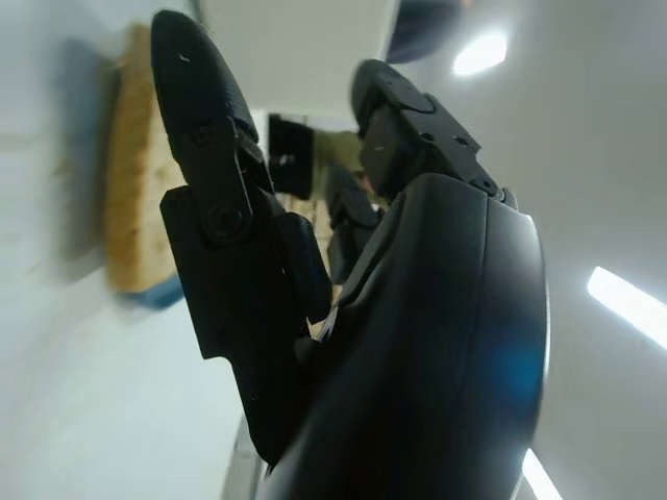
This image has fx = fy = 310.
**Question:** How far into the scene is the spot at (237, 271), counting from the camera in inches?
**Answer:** 2.9 inches

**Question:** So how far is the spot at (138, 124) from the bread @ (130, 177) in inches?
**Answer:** 1.1 inches

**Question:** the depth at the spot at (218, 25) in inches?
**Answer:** 10.0 inches

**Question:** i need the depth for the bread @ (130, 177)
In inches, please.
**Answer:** 6.2 inches

